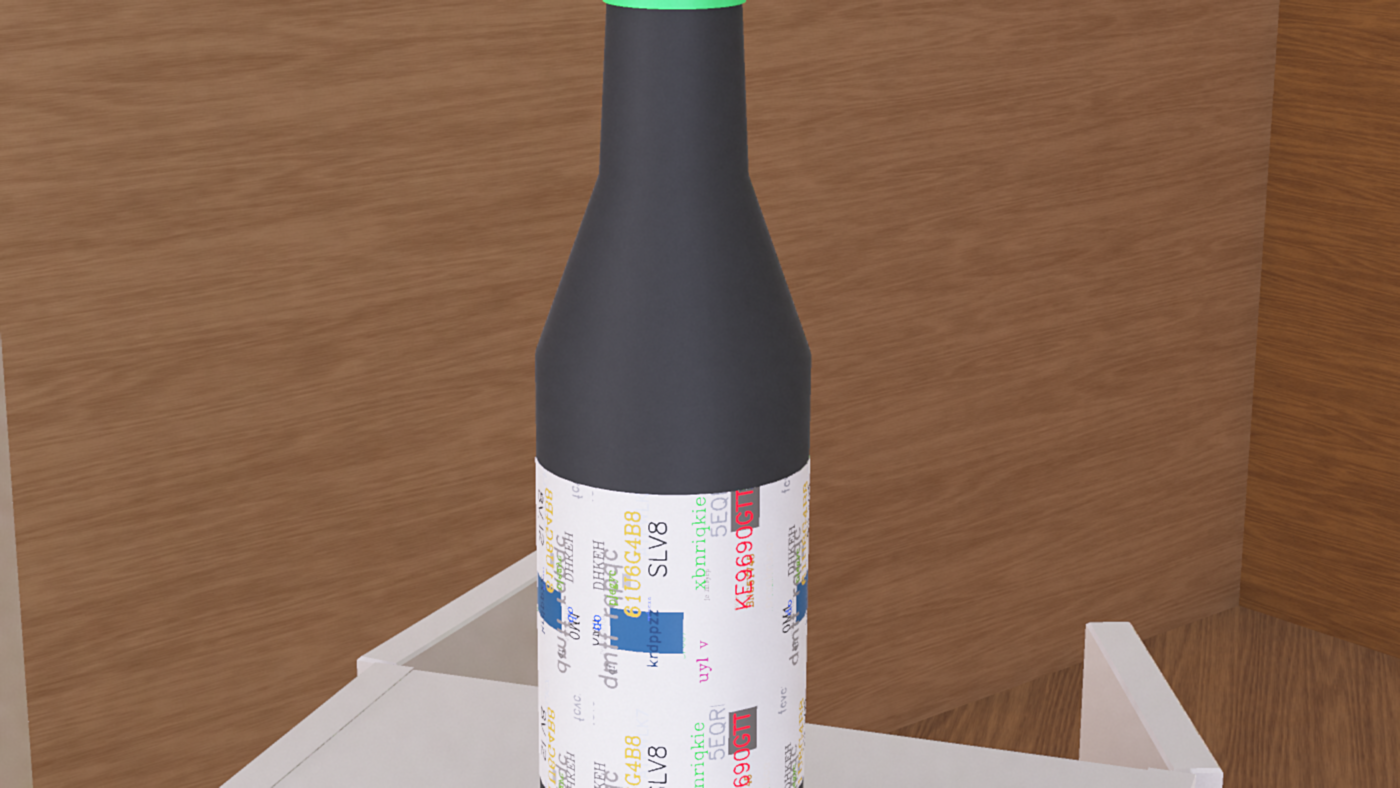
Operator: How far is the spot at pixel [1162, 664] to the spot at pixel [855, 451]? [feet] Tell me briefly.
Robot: Straight line: 2.7 feet.
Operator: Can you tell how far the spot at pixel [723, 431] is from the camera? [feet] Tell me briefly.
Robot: About 1.7 feet.
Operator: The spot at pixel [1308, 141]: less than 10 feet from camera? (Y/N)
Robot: N
